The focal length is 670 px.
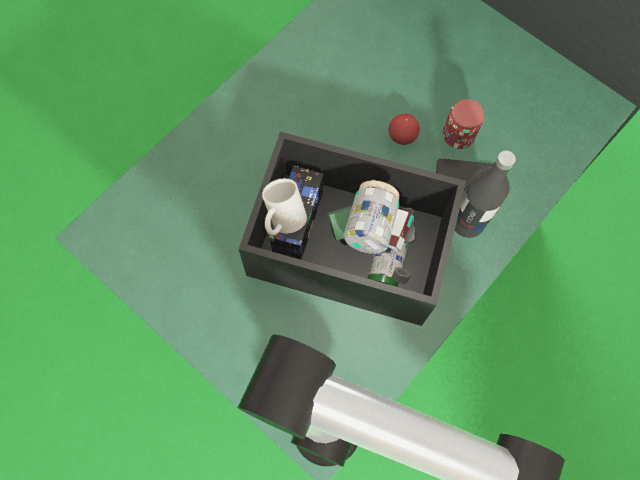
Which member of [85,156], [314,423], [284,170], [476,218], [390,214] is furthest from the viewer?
[85,156]

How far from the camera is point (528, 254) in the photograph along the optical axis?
2.234m

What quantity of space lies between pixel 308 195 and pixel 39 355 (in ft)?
3.969

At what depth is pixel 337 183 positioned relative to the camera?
144.6 cm

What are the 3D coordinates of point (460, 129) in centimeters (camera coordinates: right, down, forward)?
(30.3, -23.9, 143.8)

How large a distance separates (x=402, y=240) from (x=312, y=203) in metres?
0.197

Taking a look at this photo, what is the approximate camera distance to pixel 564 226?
227.1 cm

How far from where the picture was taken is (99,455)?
78.30 inches

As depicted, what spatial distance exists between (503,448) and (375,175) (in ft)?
1.991

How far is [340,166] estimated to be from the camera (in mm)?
1367

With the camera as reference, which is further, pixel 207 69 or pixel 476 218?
pixel 207 69

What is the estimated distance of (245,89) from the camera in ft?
5.113

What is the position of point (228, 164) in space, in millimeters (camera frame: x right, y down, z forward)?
(-205, -169, 1491)

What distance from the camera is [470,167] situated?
4.890 feet

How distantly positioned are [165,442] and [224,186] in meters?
0.937

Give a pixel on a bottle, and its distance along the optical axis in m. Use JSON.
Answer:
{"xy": [484, 196], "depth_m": 1.258}

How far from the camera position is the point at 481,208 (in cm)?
129.3

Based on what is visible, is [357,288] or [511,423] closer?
[357,288]
